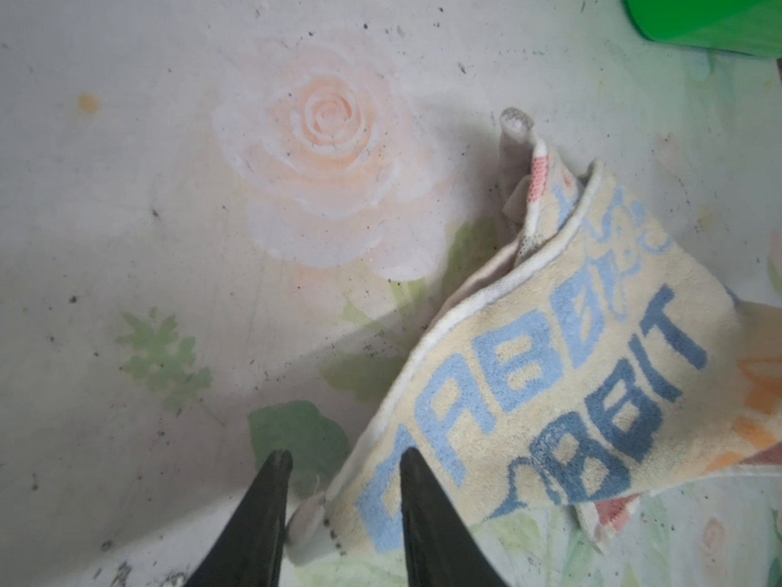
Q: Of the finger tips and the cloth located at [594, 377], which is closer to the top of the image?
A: The cloth located at [594, 377]
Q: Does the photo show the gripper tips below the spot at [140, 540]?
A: No
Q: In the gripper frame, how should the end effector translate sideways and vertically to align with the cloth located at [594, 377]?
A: Right: 121 mm, down: 22 mm
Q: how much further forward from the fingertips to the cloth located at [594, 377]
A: ~60 mm
